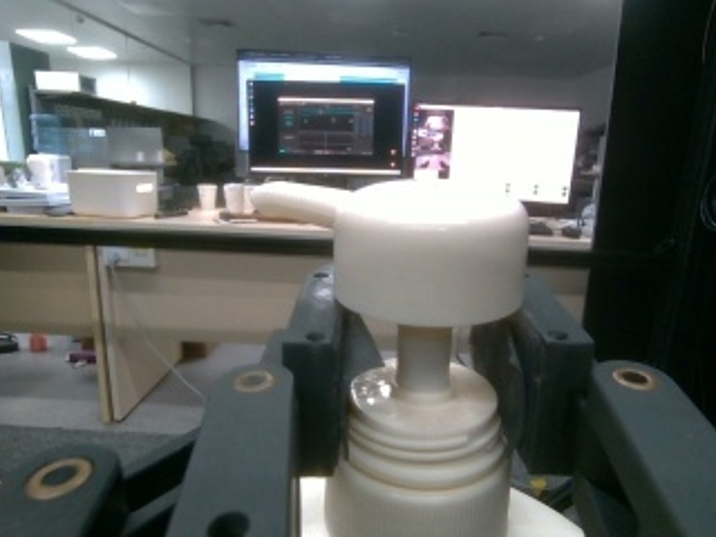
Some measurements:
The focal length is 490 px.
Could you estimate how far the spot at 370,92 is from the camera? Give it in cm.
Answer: approx. 183.0 centimeters
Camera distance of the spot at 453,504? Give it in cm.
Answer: approx. 7.9 centimeters
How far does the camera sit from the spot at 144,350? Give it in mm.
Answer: approx. 1864 millimeters
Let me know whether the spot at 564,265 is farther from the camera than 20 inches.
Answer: yep
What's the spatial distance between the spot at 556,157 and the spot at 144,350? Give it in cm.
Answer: approx. 169.1 centimeters
